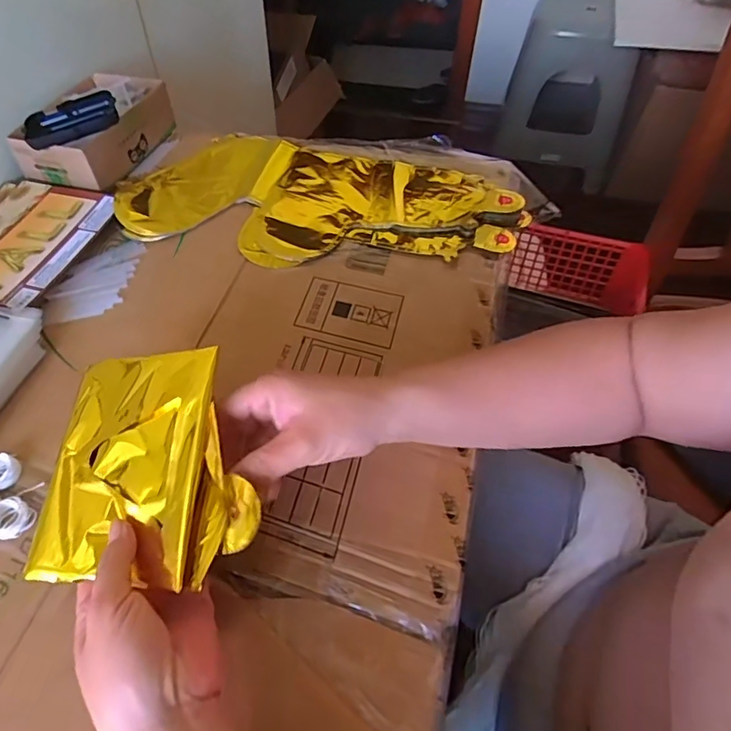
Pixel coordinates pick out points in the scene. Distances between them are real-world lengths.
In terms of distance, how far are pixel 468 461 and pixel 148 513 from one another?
0.766 feet

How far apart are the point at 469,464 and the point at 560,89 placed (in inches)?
75.90

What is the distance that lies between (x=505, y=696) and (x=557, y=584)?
0.320ft

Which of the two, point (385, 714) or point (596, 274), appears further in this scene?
point (596, 274)

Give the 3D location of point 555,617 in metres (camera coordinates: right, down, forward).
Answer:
(0.142, 0.194, 0.474)

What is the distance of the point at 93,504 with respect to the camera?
316mm

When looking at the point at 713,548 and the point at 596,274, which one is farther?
the point at 596,274

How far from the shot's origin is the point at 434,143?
71.1 cm

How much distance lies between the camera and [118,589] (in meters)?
0.27

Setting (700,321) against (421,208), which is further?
(421,208)

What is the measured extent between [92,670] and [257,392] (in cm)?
16.7

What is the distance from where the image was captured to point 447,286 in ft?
1.70

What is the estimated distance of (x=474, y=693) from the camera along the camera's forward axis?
1.669ft

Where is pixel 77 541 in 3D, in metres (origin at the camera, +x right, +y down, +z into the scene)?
(-0.179, 0.108, 0.308)

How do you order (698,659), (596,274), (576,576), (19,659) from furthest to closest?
(596,274) > (576,576) > (19,659) > (698,659)

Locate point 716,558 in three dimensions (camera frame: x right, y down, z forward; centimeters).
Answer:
(15.7, 8.5, 28.8)

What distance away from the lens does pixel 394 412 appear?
343 mm

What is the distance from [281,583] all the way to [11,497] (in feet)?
0.69

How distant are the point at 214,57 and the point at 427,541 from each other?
4.209 ft

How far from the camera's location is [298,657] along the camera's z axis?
0.33 metres

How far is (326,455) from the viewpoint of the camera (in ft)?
1.06

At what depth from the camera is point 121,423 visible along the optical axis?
0.33 metres

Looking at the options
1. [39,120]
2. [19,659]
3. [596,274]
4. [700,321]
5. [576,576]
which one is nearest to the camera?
[19,659]
